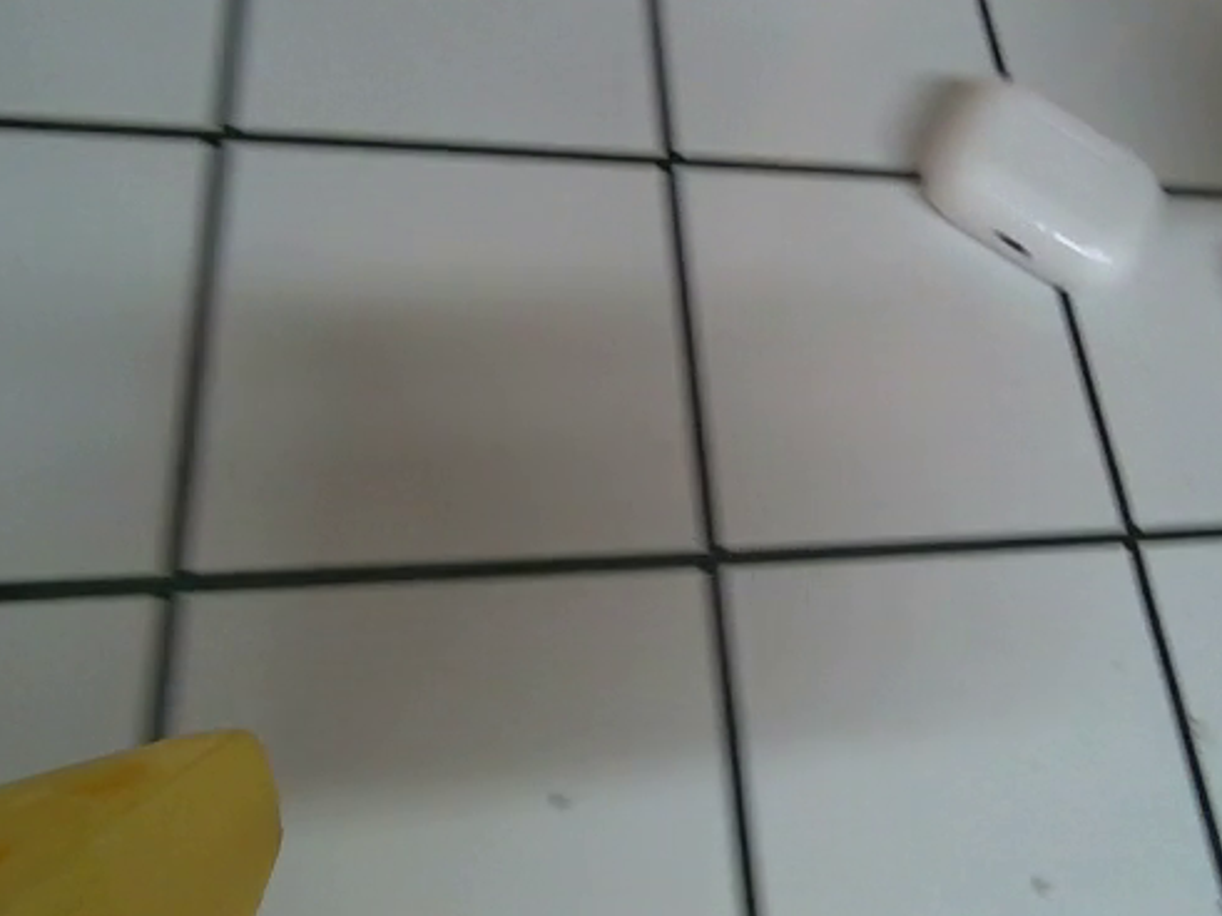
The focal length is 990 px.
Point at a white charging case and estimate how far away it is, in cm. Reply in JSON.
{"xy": [1058, 197], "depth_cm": 24.2}
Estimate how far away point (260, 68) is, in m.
0.223
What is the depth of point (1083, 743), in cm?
20.4
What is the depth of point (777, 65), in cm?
26.1
